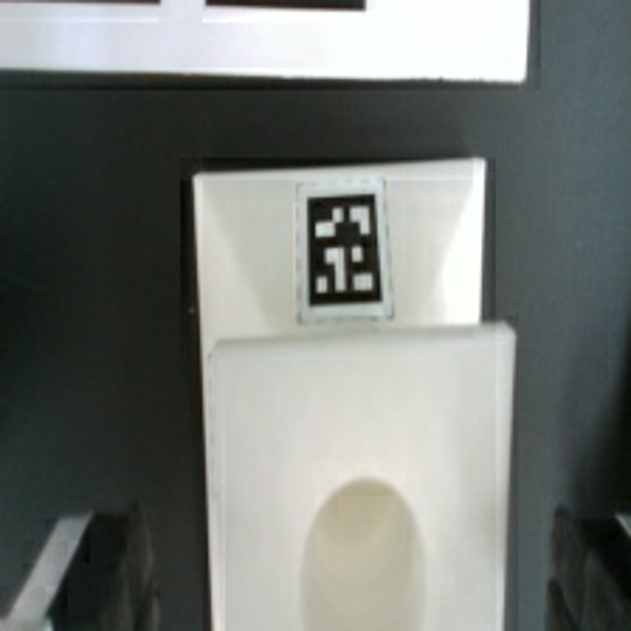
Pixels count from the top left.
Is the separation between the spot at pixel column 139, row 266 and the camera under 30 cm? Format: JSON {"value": true}
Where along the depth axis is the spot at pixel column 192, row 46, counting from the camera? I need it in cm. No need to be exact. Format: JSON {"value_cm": 14}
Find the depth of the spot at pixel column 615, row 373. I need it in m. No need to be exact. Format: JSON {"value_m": 0.15}
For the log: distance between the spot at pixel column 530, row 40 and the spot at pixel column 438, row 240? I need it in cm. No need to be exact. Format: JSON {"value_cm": 5}
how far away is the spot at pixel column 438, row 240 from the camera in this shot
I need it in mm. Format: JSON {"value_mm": 136}
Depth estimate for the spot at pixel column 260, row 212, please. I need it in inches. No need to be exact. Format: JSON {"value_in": 5}
